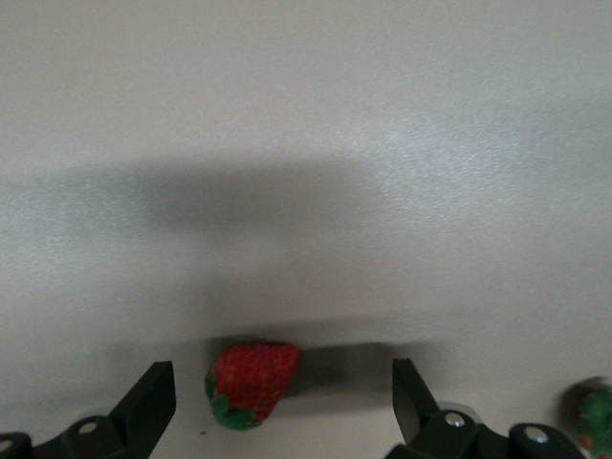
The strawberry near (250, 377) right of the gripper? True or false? False
